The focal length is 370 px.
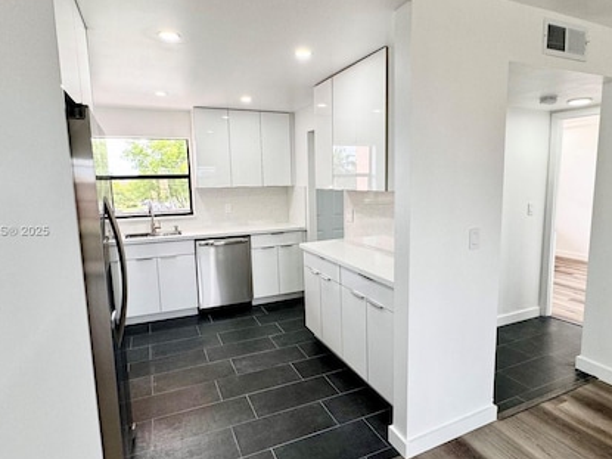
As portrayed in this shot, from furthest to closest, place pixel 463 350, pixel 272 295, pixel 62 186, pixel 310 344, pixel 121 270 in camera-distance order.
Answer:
pixel 272 295, pixel 310 344, pixel 463 350, pixel 121 270, pixel 62 186

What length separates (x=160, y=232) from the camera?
14.5 ft

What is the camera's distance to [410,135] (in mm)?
1832

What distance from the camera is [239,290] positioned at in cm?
442

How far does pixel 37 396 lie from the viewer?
1.35 m

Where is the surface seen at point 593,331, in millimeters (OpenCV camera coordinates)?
(2239, 793, 2703)

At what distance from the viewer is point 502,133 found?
6.74 ft

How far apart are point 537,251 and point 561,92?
1697 millimetres

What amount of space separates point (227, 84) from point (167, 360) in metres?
2.49

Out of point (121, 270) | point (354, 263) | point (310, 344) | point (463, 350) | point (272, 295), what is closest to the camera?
point (121, 270)

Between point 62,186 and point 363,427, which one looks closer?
point 62,186

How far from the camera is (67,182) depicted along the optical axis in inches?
52.6

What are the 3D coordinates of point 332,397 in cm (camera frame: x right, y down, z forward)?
(20, 120, 260)

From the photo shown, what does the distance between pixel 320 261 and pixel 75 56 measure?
6.86 feet

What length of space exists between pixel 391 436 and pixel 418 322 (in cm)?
73

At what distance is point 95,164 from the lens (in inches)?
59.3

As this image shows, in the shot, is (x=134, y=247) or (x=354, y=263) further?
(x=134, y=247)

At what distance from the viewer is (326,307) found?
10.1 ft

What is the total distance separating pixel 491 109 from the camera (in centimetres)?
200

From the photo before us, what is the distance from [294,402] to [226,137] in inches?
124

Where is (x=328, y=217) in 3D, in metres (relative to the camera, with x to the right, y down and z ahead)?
(0.29, -0.14, 4.52)

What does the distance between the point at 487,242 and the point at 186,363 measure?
2567mm

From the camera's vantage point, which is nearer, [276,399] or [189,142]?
[276,399]
